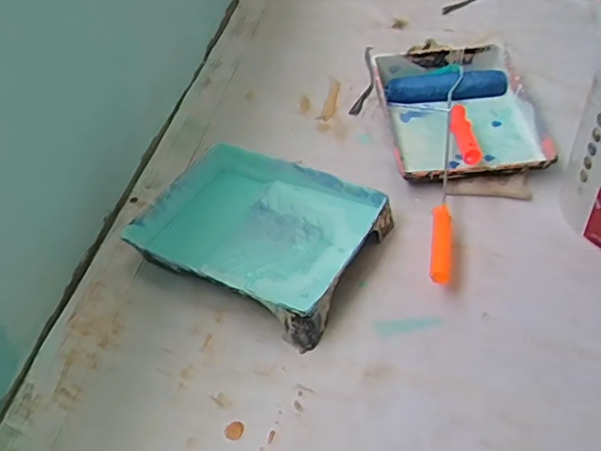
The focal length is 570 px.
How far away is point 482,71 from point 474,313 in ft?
1.670

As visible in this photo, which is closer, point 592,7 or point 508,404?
point 508,404

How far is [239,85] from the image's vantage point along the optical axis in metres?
1.211

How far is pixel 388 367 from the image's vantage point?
746 millimetres

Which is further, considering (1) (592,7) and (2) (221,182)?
(1) (592,7)

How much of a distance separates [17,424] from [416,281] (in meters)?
0.570

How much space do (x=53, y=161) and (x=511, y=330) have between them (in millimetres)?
721

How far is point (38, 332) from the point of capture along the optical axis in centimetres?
79.7

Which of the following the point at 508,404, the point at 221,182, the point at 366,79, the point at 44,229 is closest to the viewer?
the point at 508,404

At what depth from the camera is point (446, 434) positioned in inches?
26.65

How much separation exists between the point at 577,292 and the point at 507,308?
0.334 feet

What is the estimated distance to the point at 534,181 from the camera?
0.929 m

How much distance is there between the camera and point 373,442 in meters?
0.678

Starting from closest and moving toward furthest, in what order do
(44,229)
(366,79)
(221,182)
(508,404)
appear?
1. (508,404)
2. (44,229)
3. (221,182)
4. (366,79)

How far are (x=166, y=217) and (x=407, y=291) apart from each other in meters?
0.394

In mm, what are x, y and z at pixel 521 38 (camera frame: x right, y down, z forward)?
(492, -416, 1271)

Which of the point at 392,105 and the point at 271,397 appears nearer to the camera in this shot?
the point at 271,397

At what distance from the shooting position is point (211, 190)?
3.197ft

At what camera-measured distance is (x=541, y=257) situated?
33.58 inches

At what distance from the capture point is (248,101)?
1.185 m

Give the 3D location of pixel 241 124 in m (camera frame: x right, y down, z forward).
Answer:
(-0.117, -0.201, 1.138)

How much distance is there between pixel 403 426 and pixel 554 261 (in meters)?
0.351

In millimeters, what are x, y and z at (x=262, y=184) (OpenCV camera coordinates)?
(-66, -71, 990)
